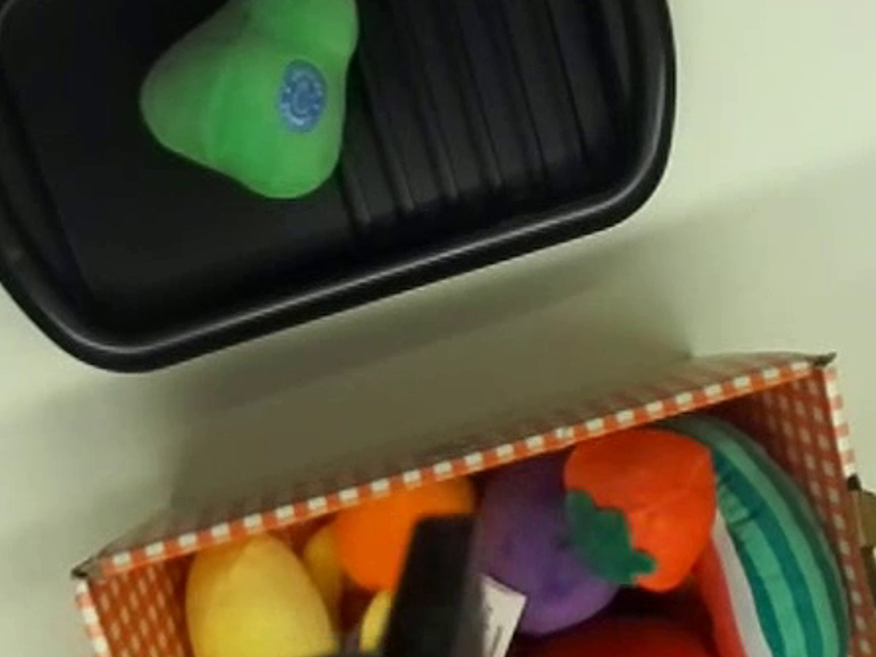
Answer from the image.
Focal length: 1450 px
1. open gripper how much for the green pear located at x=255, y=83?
Approximately 77 mm.
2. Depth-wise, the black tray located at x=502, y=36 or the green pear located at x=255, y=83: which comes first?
That would be the green pear.
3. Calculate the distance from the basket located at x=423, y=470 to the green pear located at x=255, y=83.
The distance is about 138 mm.
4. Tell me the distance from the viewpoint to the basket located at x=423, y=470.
It's about 484 mm away.
